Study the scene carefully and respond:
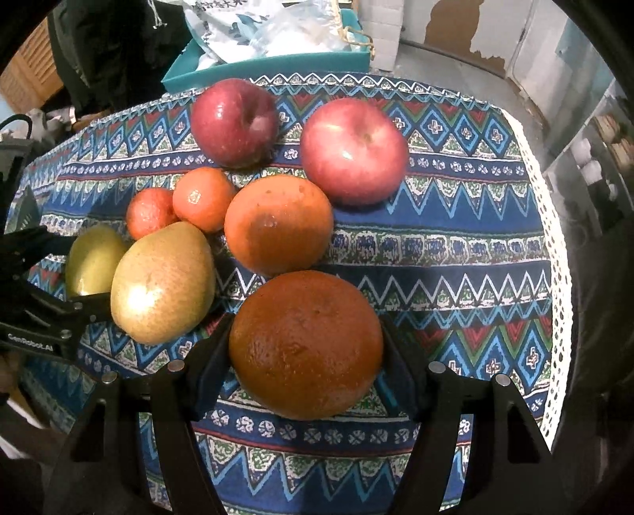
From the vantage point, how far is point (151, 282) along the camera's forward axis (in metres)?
0.106

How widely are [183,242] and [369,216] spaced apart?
126mm

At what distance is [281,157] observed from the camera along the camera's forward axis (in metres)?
0.192

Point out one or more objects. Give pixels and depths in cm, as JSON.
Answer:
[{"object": "teal bin", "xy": [277, 63], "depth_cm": 27.8}]

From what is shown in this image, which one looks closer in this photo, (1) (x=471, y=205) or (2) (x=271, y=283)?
(2) (x=271, y=283)

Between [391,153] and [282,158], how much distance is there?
9.8 centimetres

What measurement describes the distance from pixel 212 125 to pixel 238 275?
10.6cm

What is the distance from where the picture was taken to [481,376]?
0.118 m

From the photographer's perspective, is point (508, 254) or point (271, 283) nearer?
point (271, 283)

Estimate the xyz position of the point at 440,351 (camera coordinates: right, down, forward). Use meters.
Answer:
(0.086, 0.062, 0.132)

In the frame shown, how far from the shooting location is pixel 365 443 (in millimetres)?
115

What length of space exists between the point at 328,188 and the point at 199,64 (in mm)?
469

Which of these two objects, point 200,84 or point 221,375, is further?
point 200,84

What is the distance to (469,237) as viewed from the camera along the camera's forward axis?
15.2 cm

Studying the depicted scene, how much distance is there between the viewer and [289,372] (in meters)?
0.077

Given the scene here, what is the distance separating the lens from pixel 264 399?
0.081 meters

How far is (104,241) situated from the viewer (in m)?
0.134

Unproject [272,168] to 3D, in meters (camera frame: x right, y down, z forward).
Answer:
(-0.028, -0.072, 0.190)
